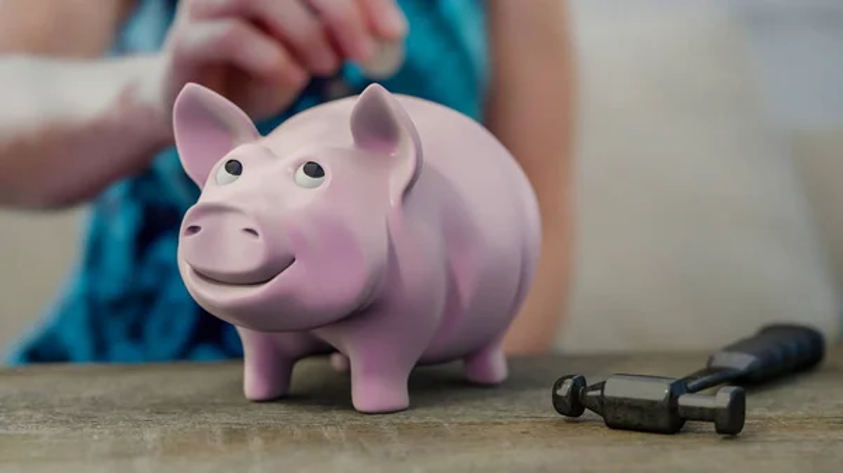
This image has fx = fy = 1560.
[request] Depth comparison between the metal hammer head at (649, 403) and the black rubber grip at (772, 352): which is farther? Use a full sentence.
[reply] Of the metal hammer head at (649, 403) and the black rubber grip at (772, 352), the one sitting further away is the black rubber grip.
[request] What's the actual width across the metal hammer head at (649, 403) (inches)? Round it. Use a full sentence.
[reply] In reality, the metal hammer head at (649, 403) is 1 inch wide.
[request] Give your best guess for how wide the black rubber grip at (772, 352) is. In inches, please. Round it. Use a full sentence.
[reply] Edge to edge, the black rubber grip at (772, 352) spans 1 inch.
[request] how long is the metal hammer head at (649, 403) actually, not in the image
In inches, please. Round it. Use a full sentence.
[reply] Based on the photo, the length of the metal hammer head at (649, 403) is estimated at 3 inches.
